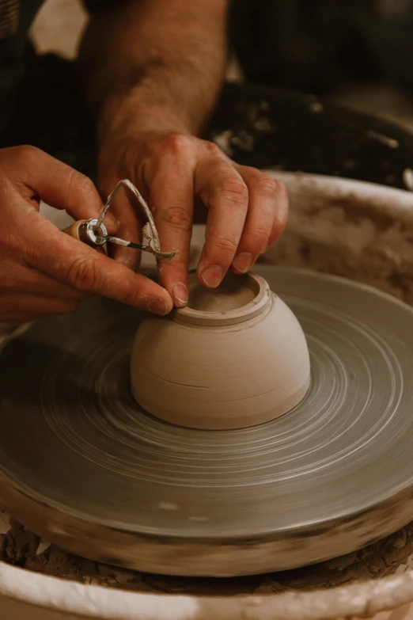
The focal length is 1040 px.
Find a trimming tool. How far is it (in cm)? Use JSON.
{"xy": [102, 236], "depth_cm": 70.1}
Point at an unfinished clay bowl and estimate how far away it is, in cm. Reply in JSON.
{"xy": [222, 358], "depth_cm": 68.6}
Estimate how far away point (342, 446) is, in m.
0.683
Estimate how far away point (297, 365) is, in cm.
71.3
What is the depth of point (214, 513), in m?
0.635
